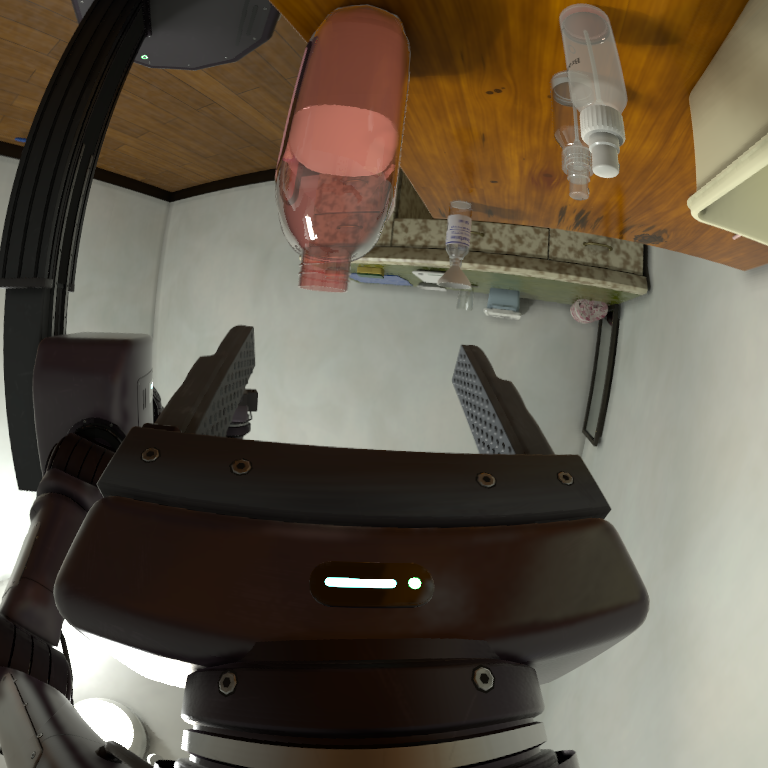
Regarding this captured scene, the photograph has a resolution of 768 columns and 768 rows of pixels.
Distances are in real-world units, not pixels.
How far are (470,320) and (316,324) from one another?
812mm

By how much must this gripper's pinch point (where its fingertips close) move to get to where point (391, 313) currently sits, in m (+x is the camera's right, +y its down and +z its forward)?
(0.049, -0.336, 1.646)

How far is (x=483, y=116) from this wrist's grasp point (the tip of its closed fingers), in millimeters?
268

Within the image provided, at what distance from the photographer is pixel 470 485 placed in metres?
0.07

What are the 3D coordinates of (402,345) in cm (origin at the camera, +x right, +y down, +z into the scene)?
(9.1, -18.9, 180.7)

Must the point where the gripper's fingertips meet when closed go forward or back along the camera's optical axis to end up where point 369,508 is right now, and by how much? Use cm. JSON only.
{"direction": "back", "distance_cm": 9.8}

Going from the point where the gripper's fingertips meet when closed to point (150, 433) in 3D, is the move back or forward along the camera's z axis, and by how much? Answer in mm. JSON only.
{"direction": "back", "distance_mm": 92}

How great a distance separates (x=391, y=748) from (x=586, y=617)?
0.04 m

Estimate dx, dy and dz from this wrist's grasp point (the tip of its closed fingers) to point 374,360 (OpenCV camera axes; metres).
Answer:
(-0.036, -0.105, 1.699)

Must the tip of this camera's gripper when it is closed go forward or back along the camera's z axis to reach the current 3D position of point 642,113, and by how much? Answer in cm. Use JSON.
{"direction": "forward", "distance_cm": 2.5}

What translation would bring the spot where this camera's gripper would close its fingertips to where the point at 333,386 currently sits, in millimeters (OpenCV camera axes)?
(-256, 27, 1788)

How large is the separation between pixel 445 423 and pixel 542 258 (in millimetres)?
957

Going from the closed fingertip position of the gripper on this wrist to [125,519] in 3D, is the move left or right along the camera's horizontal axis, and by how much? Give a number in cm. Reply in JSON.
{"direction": "left", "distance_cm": 3.3}

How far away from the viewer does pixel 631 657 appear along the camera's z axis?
546mm

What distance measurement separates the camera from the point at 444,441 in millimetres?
1786

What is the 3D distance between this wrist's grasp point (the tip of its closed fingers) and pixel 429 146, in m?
0.31

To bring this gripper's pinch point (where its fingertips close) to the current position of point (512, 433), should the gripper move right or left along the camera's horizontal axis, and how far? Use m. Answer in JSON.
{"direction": "right", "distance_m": 0.053}

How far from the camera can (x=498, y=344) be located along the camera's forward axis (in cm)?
165.7

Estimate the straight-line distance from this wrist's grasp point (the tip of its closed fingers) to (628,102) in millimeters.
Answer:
287

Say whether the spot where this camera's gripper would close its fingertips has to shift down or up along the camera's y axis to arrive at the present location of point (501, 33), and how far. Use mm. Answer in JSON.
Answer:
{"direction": "up", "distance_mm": 212}
